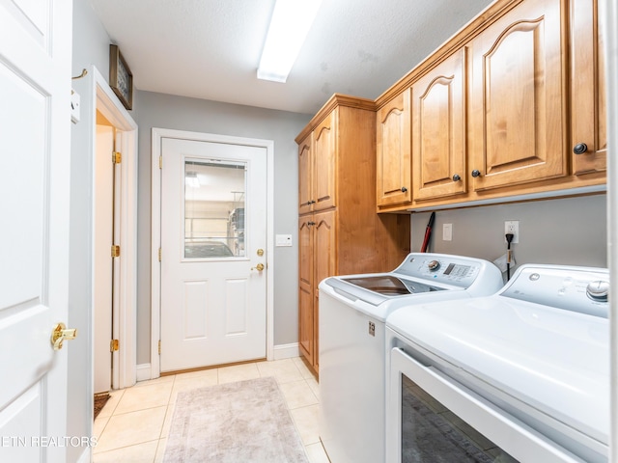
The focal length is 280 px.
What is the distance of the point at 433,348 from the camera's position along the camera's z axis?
2.50 feet

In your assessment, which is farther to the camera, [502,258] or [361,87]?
[361,87]

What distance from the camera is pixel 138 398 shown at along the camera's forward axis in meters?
2.02

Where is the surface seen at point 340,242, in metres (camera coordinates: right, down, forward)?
(0.21, 0.07, 1.83)

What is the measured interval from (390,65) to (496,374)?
2.01 metres

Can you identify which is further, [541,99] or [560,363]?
[541,99]

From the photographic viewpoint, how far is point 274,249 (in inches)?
104

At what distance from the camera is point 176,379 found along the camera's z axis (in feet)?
7.50

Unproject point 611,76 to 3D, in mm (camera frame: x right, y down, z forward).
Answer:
(298, -153, 275)

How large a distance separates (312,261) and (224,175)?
1128mm

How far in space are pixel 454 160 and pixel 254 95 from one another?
1.78m

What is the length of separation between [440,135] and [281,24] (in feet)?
3.42

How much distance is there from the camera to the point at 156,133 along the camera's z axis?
2311 mm

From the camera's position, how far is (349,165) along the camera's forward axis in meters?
1.85

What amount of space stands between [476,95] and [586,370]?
1.08 metres

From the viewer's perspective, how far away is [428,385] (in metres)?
0.76

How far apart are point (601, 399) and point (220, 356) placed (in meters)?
2.53

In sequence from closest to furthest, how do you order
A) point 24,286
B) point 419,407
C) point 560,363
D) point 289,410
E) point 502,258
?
1. point 560,363
2. point 24,286
3. point 419,407
4. point 502,258
5. point 289,410

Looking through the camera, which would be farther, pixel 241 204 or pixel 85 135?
pixel 241 204

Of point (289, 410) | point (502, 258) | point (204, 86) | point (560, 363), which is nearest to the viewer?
point (560, 363)

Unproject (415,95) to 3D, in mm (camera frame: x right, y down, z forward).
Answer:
(587, -752, 1534)

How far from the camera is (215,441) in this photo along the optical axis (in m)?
1.60

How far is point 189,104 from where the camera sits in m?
2.42
